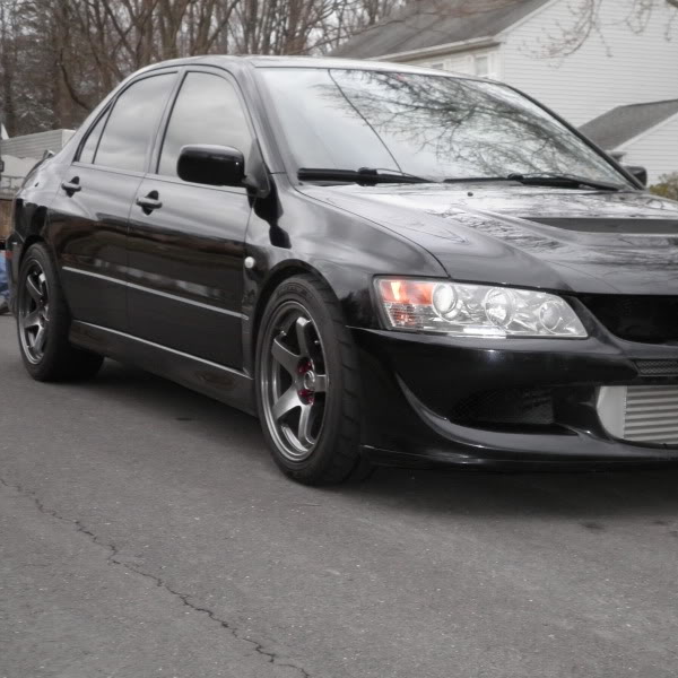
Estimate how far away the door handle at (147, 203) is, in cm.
499.1
